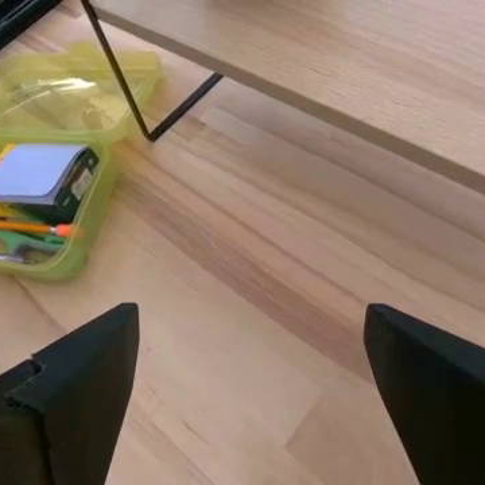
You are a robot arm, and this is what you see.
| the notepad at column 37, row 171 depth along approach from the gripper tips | 11 inches |
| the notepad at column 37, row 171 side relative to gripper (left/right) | left |
